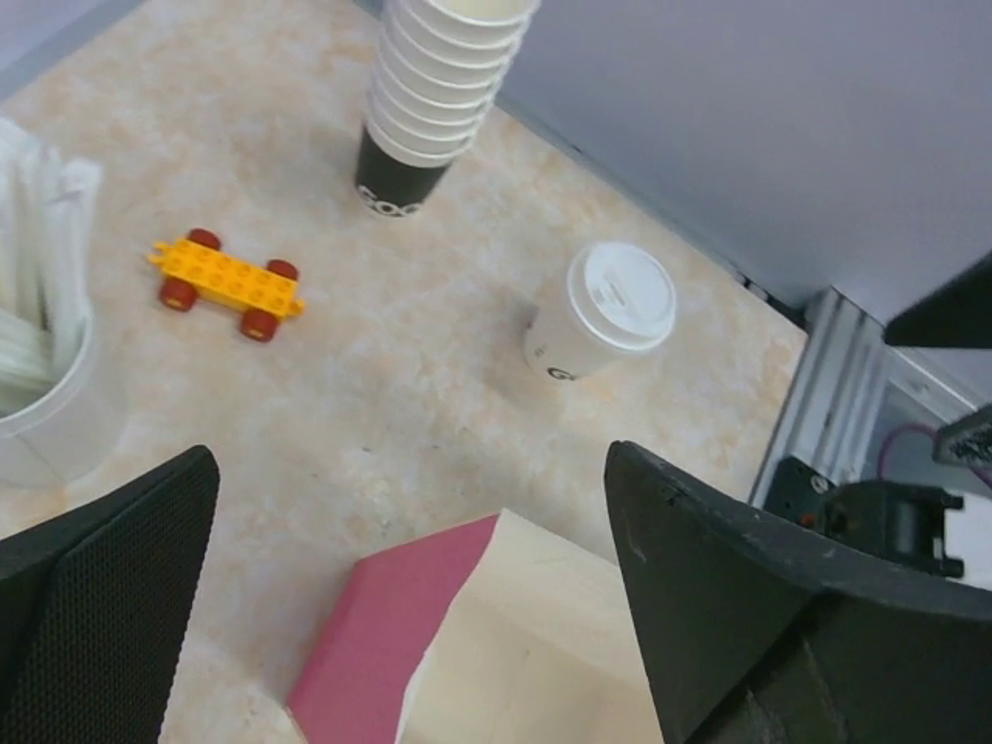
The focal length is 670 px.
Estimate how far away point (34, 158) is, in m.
0.27
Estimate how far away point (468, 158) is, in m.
0.64
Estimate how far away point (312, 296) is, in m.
0.55
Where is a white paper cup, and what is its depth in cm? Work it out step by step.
Location: (606, 310)
Edges: (526, 335), (670, 279)
Size in the image = sqrt((670 - 526)^2 + (335 - 279)^2) = 155 px
Physical size: about 11.8 cm
Distance from the camera = focal length * physical size / size in the image = 670 * 11.8 / 155 = 51.0 cm
